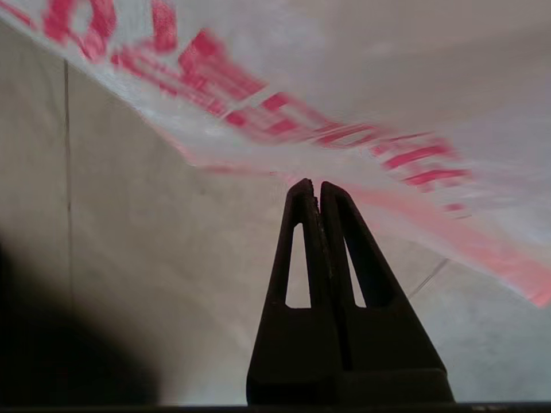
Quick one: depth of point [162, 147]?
around 22.6 centimeters
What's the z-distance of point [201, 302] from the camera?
around 31.8 centimeters
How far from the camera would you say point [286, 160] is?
around 21.4 centimeters
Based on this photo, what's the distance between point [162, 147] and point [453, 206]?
around 17.9 centimeters
